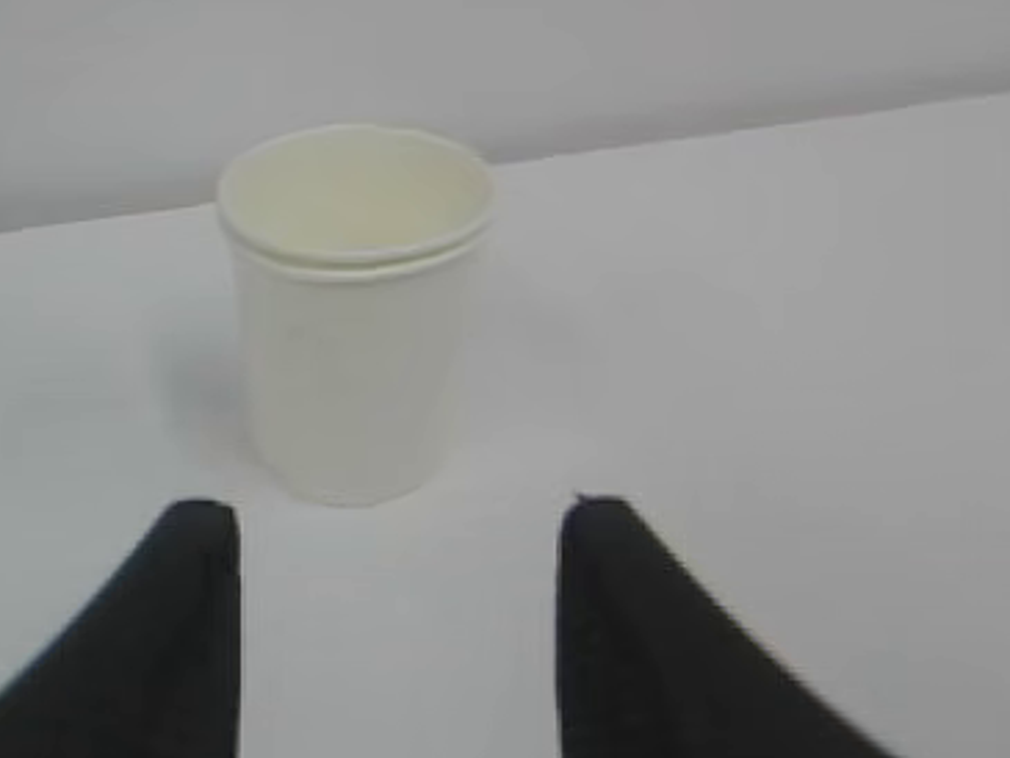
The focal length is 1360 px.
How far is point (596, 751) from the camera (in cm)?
10.3
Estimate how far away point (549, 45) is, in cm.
56.4
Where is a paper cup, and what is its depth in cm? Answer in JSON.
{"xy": [352, 313], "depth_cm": 33.3}
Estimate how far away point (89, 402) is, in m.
0.410
